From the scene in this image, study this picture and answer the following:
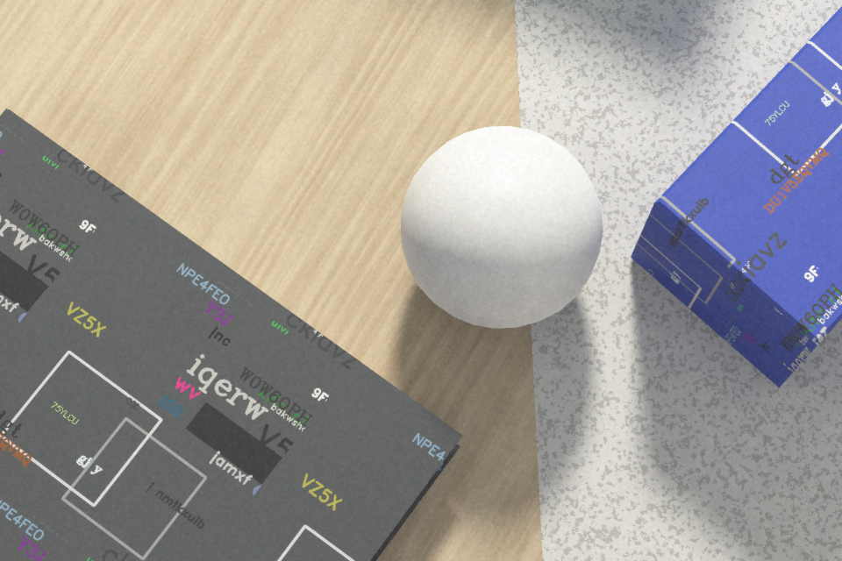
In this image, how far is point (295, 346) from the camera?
0.412 m

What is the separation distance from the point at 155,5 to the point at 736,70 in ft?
0.440

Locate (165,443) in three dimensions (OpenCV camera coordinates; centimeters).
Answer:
(-5.3, 3.4, 40.5)

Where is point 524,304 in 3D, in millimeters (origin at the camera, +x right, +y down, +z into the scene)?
(21, 5, 398)

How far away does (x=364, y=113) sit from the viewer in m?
0.441

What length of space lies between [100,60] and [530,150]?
108mm

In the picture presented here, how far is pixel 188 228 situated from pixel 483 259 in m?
0.077

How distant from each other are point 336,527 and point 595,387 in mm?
66

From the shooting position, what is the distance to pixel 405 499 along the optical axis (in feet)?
1.323

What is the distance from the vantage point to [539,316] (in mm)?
404

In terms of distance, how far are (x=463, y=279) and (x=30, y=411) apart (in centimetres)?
9.5

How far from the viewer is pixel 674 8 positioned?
1.474 ft

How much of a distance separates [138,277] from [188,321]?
0.048ft

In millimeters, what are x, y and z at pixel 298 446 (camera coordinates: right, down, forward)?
(-26, 35, 406)

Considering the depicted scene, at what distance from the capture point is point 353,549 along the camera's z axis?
40.0 centimetres

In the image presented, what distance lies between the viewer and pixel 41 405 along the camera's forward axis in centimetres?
40.7

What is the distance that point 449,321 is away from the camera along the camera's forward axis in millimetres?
428

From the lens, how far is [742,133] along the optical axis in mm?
398
